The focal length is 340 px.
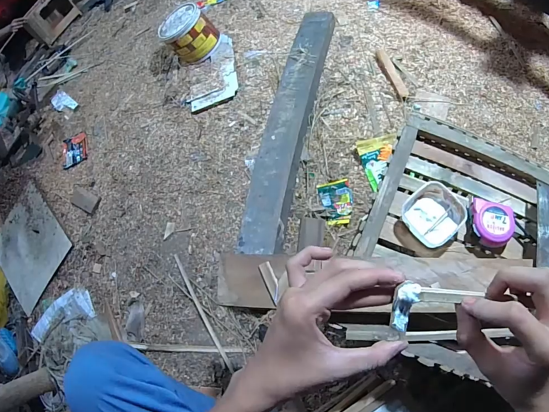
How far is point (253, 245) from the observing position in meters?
0.91

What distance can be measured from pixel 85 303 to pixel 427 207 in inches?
41.65

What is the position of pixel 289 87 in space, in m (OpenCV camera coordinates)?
(0.031, -0.381, 1.064)

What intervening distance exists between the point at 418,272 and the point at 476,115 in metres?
0.81

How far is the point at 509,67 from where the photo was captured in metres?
0.99

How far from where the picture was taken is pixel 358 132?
3.396ft

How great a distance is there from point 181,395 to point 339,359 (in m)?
0.24

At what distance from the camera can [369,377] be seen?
75.7 centimetres

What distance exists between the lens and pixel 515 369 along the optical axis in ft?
0.61

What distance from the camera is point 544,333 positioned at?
0.16m

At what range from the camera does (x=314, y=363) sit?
23.1 cm

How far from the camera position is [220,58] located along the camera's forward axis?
1232mm

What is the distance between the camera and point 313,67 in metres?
1.06

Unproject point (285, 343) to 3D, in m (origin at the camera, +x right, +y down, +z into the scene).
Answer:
(0.005, 0.098, 0.235)

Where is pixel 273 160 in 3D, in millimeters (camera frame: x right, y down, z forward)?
(-4, -129, 974)
